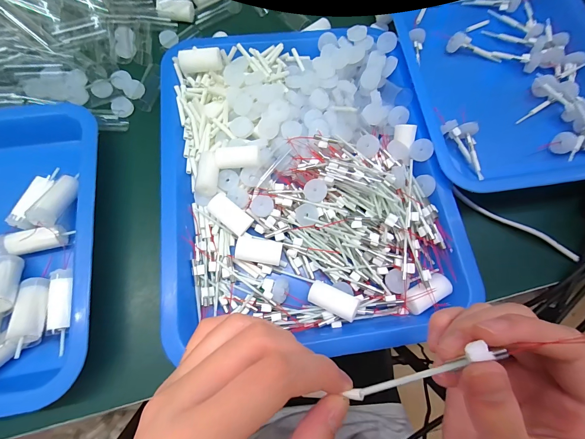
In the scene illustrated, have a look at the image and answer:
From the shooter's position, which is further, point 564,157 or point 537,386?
point 564,157

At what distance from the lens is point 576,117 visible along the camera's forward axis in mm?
291

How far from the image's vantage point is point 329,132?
28.6 cm

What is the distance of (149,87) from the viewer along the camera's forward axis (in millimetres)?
317

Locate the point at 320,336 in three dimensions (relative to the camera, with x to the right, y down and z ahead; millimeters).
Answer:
(23, 98, 237)

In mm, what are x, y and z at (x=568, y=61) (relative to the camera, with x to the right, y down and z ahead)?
(302, -173, 311)

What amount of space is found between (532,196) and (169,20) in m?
0.461

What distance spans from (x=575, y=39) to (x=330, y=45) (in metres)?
0.272

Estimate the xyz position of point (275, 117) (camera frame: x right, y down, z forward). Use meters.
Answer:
(-0.017, -0.100, 0.278)

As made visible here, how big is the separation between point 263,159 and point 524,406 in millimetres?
253

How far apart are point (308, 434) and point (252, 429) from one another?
0.095ft

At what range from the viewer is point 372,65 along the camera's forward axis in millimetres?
303

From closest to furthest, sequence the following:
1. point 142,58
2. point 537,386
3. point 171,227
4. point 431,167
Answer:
point 537,386 < point 171,227 < point 431,167 < point 142,58

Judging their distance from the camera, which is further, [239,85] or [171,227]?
[239,85]

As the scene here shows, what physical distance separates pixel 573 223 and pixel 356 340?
0.267 m

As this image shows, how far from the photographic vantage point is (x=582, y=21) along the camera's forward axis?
1.041ft

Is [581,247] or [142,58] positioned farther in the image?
[142,58]

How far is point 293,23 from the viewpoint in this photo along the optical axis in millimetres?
373

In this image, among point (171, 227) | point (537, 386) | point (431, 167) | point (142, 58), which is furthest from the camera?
point (142, 58)

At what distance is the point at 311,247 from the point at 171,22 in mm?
323

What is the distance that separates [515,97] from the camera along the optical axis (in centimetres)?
31.3

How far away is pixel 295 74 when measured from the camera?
308 millimetres

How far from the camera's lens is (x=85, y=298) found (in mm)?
223
